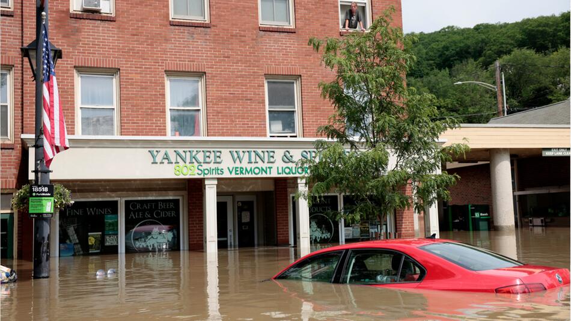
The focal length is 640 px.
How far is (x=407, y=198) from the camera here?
41.9ft

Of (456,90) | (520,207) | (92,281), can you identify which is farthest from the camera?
(456,90)

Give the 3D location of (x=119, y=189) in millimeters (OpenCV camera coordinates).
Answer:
(-5240, 900, 20250)

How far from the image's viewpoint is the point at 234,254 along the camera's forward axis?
742 inches

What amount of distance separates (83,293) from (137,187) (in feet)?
32.2

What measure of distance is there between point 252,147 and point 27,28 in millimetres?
7517

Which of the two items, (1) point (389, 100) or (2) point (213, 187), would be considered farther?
(2) point (213, 187)

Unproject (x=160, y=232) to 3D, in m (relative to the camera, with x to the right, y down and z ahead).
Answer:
(-4.06, 2.35, 20.81)

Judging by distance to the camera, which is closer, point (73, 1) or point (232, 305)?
point (232, 305)

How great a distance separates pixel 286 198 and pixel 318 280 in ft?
43.5

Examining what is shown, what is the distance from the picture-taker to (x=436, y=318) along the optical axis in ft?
21.3

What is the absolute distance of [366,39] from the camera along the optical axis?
1305 cm

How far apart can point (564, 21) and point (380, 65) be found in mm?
66429

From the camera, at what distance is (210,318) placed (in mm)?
7520

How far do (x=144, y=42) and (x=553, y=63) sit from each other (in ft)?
198

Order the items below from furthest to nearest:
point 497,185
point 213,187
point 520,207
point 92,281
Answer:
point 520,207 → point 497,185 → point 213,187 → point 92,281

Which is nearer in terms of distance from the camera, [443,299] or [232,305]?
[443,299]

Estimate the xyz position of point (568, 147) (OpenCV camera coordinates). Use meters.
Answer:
(11.83, -0.54, 26.88)

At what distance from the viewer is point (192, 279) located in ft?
40.6

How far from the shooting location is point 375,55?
13227 millimetres

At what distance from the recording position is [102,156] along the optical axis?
59.2ft

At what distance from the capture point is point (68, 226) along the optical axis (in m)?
20.0

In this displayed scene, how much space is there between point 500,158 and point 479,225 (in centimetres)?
554
